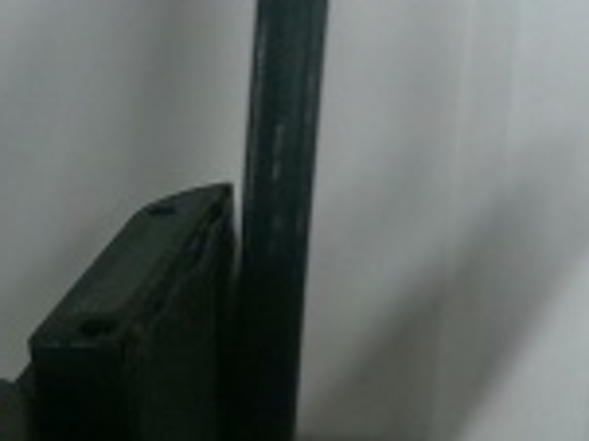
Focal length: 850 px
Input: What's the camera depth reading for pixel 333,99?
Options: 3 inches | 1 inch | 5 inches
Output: 5 inches
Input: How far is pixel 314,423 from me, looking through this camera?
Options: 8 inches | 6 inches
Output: 6 inches
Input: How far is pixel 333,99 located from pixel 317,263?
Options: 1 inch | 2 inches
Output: 1 inch
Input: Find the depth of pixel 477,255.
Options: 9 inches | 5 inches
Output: 5 inches
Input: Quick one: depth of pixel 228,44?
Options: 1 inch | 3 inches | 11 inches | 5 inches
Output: 5 inches
